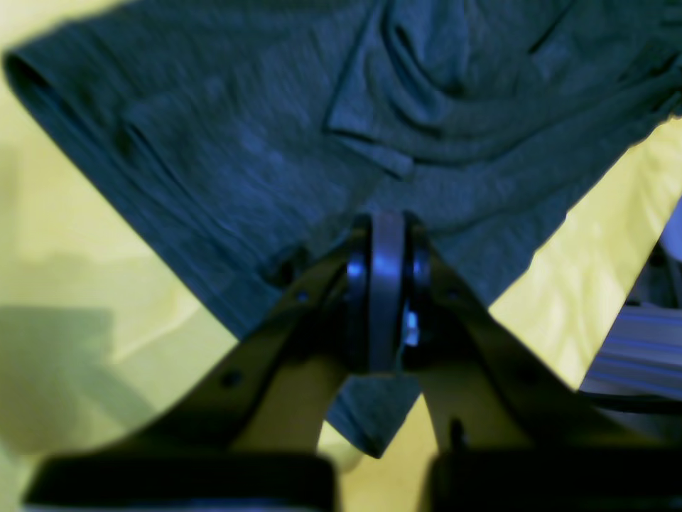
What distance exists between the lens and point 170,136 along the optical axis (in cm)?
13.1

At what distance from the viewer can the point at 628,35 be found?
0.279 meters

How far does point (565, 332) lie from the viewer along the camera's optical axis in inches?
9.89

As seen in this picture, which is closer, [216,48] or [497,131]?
[216,48]

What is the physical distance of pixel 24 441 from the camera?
0.121 metres

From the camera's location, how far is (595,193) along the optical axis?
0.915 ft

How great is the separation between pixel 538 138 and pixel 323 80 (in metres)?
0.140

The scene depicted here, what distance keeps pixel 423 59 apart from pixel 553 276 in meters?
0.166

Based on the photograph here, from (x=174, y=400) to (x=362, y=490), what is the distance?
0.296 feet

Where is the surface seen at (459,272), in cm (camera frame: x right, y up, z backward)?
(6.1, -0.8, -19.2)

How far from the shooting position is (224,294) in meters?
0.144

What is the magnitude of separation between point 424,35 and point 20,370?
18.9 cm

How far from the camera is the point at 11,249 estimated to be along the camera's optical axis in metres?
0.121

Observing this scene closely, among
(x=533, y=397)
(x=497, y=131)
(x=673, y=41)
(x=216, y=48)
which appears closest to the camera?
(x=533, y=397)

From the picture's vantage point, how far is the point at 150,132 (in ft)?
0.418

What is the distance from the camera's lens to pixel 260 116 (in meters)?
0.154

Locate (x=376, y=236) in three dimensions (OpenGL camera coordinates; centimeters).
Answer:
(1.0, 0.5, -10.4)

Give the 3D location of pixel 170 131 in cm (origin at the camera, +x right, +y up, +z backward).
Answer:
(-5.4, 4.0, -13.1)

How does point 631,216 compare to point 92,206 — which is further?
point 631,216

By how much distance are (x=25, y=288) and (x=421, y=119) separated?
15.8 cm

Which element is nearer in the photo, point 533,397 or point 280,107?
point 533,397

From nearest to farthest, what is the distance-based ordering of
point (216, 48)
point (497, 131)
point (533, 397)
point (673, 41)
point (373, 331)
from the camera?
point (533, 397) < point (373, 331) < point (216, 48) < point (497, 131) < point (673, 41)

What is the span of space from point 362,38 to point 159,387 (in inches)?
6.26
